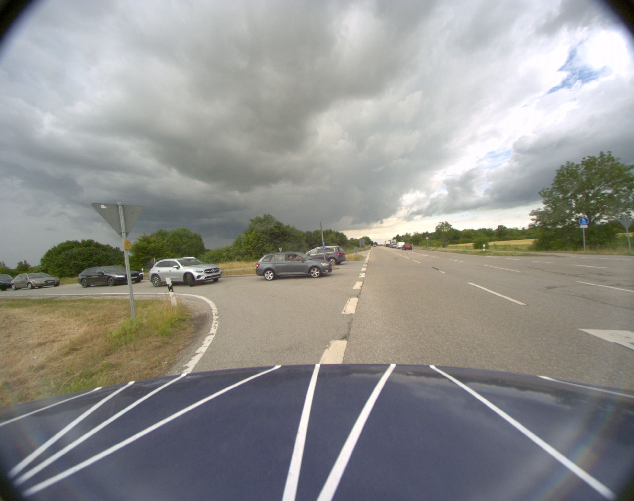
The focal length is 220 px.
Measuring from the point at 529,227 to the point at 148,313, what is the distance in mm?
32794

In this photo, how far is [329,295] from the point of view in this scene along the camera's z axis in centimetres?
774

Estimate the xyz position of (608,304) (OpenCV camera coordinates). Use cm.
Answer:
(677, 121, 520)

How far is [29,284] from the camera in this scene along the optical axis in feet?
64.1

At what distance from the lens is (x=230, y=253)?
4089cm

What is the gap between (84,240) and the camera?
49094 mm

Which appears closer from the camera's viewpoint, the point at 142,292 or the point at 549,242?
the point at 142,292

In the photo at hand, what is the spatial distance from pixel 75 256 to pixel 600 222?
71280 millimetres

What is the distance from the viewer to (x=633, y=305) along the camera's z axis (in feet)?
16.8

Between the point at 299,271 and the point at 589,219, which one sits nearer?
the point at 299,271

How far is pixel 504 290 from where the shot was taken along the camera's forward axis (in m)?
7.07

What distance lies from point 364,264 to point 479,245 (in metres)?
30.6

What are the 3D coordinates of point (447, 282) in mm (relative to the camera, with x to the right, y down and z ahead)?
(5211, 1184, 8966)

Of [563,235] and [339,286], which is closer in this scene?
[339,286]

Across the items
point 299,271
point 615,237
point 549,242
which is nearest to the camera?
point 299,271

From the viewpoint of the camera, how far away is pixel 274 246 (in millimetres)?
44395

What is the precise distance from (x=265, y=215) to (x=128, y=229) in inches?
1687

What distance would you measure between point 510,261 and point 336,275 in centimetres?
1303

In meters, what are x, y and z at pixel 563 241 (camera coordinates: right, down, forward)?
(24.34, -1.10, 22.05)

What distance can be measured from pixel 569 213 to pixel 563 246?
3828 millimetres

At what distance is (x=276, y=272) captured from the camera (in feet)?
38.7

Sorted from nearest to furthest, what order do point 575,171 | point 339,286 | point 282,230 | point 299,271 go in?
point 339,286 < point 299,271 < point 575,171 < point 282,230

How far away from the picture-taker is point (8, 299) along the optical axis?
13942mm
